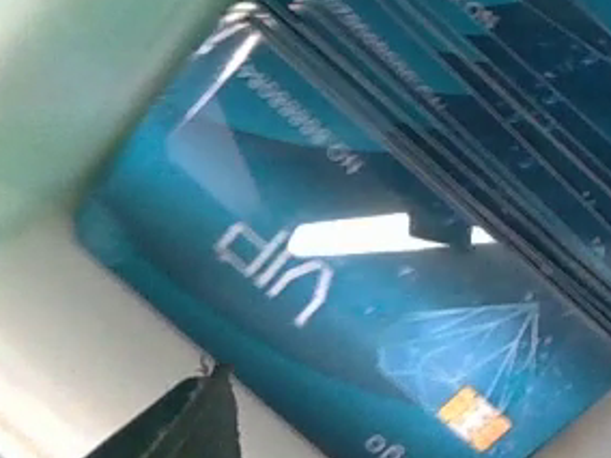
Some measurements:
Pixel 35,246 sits 6 inches from the camera.
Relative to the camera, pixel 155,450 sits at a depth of 3 inches.
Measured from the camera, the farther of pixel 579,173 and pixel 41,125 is pixel 579,173.
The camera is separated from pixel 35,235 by 6 inches.
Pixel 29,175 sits 5 inches from the camera.
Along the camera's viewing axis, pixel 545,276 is 5 inches out.
